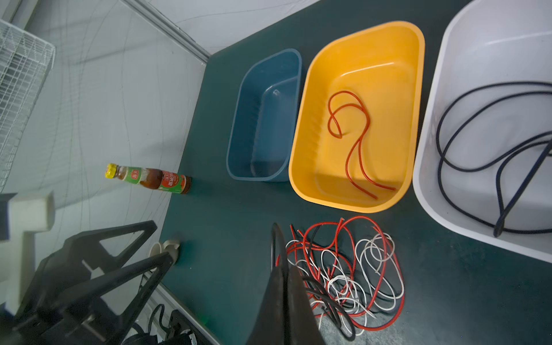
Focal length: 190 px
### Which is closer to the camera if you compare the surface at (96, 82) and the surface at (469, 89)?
The surface at (469, 89).

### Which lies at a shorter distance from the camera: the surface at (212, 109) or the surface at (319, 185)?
The surface at (319, 185).

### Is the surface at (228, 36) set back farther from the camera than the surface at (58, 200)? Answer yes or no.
Yes.

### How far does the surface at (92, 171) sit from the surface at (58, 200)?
Approximately 8.9 cm.

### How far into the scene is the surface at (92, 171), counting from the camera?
Approximately 51.5 cm.

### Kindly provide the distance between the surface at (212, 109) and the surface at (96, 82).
Approximately 29.7 cm.

